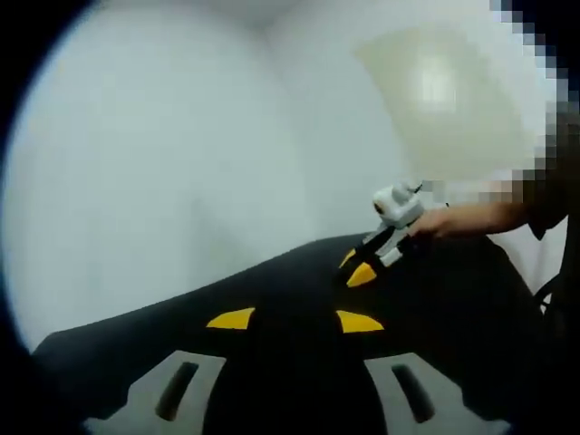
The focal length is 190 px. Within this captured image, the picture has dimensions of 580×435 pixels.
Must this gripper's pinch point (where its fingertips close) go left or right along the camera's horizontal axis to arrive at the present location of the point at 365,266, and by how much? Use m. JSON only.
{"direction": "right", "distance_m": 0.116}

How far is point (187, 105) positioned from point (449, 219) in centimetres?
81.0

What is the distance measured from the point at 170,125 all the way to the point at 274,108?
1.850 ft

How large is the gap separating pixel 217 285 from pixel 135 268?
242 mm

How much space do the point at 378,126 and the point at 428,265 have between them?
61.9 cm

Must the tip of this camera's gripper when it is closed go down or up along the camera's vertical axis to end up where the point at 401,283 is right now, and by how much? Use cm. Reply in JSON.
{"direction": "down", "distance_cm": 4.0}

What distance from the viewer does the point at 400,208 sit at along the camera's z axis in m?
0.271

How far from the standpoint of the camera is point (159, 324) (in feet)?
0.818

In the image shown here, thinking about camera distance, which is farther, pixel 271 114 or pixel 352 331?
pixel 271 114

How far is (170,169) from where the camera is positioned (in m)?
0.470

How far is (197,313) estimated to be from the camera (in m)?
0.298

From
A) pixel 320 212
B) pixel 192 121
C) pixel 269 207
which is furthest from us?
pixel 320 212

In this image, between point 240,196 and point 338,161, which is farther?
point 338,161

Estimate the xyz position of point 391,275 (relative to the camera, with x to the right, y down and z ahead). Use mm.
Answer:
(158, 86, 284)

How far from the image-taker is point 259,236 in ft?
2.296

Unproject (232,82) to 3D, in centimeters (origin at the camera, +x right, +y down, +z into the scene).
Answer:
(-28.8, -64.5, 66.3)

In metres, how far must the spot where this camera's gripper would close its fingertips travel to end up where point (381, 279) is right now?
0.217

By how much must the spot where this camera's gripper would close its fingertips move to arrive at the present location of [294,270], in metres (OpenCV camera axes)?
(-0.002, 0.068, 0.356)

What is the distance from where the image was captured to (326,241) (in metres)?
0.805

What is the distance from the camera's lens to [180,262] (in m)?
0.469

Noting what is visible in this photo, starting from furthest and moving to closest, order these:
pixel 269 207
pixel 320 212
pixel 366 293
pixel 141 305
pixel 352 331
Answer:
pixel 320 212 → pixel 269 207 → pixel 141 305 → pixel 366 293 → pixel 352 331

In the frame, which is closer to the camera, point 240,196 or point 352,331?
point 352,331

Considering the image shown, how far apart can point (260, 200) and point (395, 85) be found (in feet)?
2.446

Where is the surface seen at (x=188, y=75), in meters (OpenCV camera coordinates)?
(-0.423, -0.582, 0.493)

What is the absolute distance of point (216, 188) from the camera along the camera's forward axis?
0.588 m

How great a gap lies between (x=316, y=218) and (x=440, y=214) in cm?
70.2

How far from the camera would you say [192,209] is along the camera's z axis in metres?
0.518
